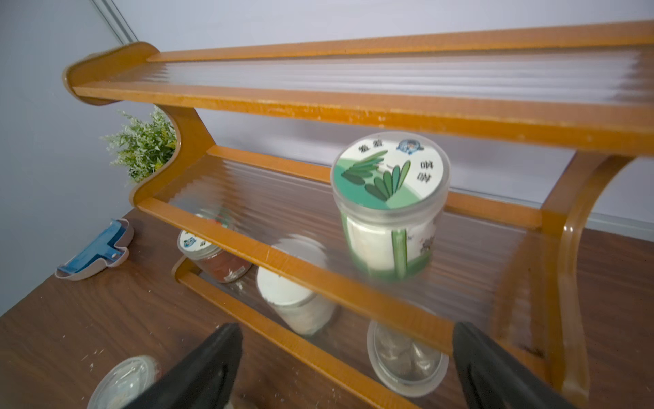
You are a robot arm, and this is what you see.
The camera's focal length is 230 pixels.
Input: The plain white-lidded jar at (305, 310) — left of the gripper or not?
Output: Yes.
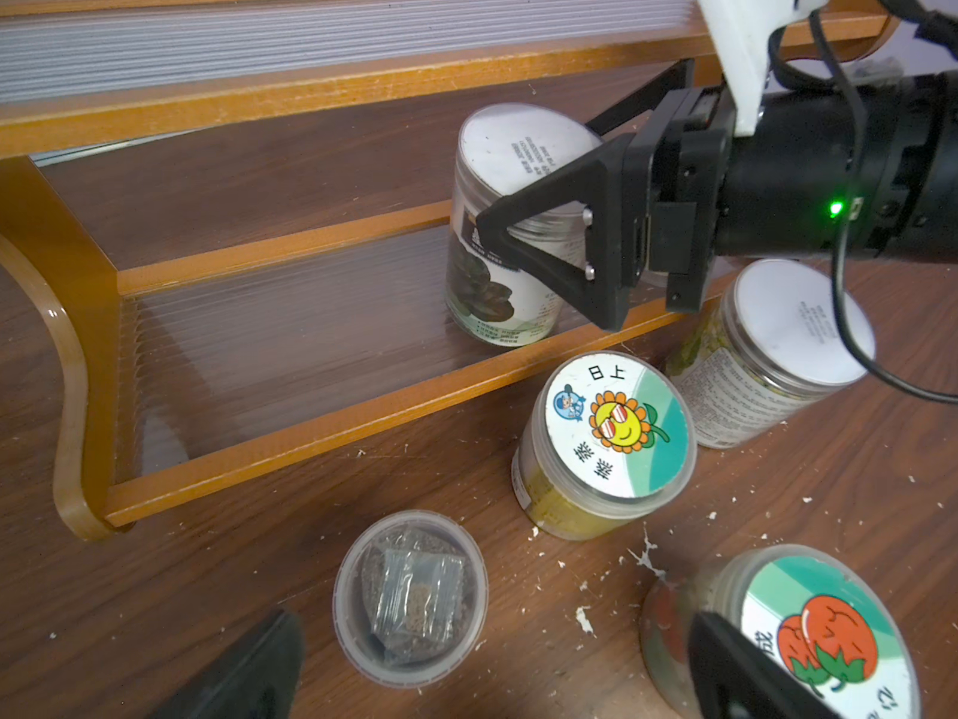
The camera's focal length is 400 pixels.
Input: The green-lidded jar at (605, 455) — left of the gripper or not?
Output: No.
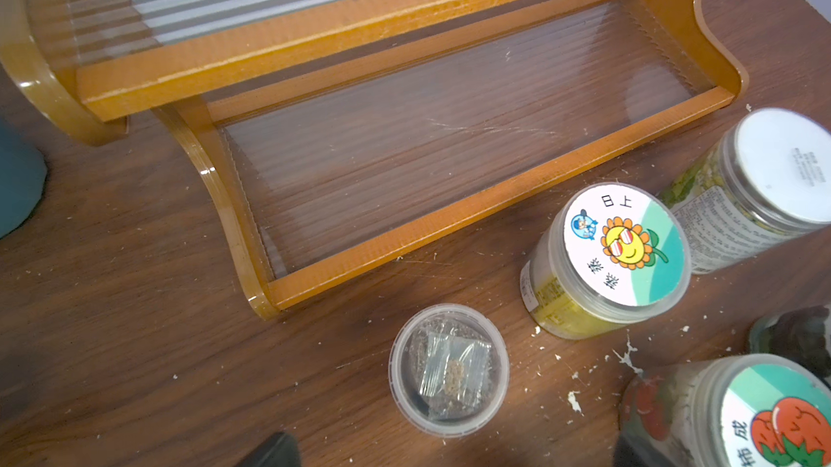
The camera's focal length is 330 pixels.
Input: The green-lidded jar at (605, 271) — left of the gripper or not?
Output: No.
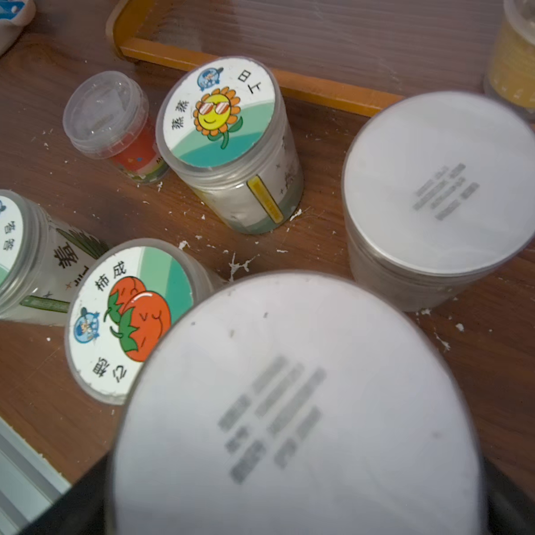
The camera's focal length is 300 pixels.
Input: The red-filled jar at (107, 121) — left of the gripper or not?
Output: Yes.
